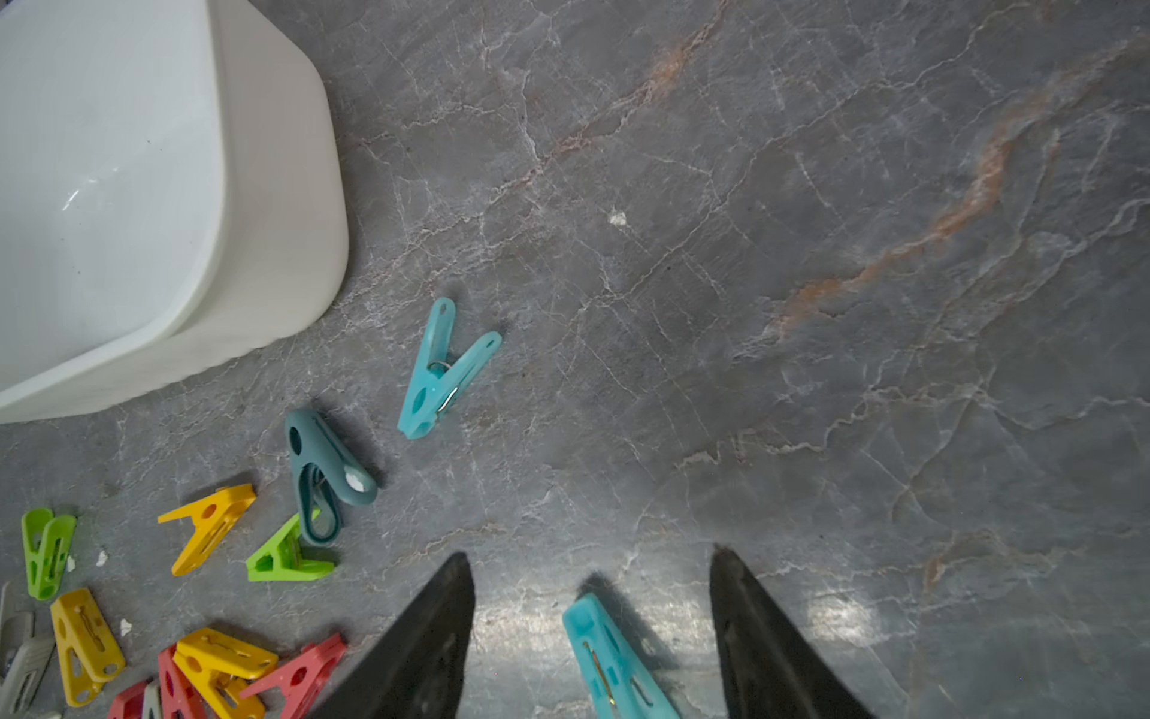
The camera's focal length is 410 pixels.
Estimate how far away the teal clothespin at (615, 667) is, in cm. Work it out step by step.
Actual size ≈ 2.1 cm
Endpoints: (588, 687), (636, 653)
Size in the image = sqrt((636 - 588)^2 + (687 - 653)^2) = 59 px
Distance = focal length * actual size / size in the image = 410 * 2.1 / 59 = 14.6 cm
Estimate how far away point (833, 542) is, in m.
0.13
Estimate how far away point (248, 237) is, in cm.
14.0
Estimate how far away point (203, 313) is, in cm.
14.1
